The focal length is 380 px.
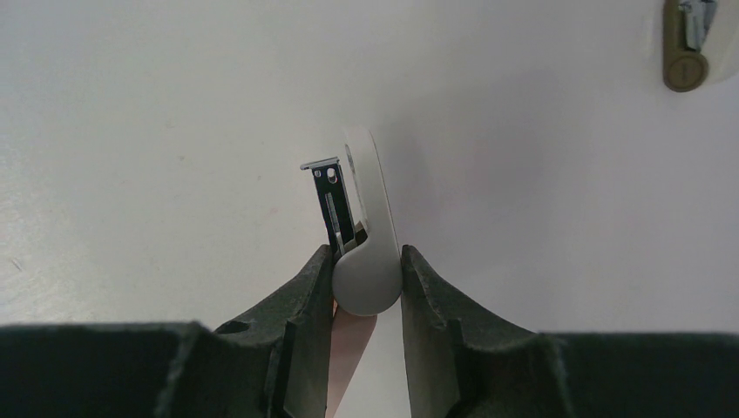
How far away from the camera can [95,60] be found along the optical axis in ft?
0.468

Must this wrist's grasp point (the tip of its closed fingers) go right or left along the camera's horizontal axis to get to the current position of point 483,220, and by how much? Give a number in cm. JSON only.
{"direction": "right", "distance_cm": 6.8}

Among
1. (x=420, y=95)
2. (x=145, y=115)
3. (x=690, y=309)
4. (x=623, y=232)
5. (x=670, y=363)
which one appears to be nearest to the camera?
(x=670, y=363)

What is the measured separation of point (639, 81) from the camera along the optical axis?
0.250m

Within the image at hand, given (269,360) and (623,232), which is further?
(623,232)

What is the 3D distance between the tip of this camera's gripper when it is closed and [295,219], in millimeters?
50

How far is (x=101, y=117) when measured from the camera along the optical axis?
0.147 metres

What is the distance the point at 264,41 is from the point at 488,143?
0.130 meters

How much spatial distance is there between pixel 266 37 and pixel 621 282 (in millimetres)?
293

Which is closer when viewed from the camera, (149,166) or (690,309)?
(149,166)

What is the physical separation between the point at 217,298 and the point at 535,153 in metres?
0.196

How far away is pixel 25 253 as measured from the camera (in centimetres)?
14.6

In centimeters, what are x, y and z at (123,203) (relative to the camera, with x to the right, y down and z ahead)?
(-10.4, -0.3, 15.5)

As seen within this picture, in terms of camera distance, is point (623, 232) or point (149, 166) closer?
point (149, 166)

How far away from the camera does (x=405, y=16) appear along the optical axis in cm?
18.4

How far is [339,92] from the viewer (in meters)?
0.179

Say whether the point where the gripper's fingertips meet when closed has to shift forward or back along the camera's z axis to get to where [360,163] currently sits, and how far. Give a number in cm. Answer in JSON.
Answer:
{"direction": "back", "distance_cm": 2.7}

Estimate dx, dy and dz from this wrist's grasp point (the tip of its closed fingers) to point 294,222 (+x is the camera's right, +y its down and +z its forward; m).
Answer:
(-0.036, -0.011, 0.033)

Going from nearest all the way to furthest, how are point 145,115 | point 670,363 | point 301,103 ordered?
point 670,363 < point 145,115 < point 301,103

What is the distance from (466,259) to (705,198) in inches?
9.05

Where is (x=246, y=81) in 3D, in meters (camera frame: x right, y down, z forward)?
(-0.056, -0.056, 0.163)

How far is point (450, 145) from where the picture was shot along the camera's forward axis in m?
0.206

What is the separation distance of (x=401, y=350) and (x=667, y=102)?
25.4cm

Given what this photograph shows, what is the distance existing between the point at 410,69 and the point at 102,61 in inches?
5.23

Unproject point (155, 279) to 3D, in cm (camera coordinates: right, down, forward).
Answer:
(-9.6, 3.1, 16.4)

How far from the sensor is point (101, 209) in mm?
152

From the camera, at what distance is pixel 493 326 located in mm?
73
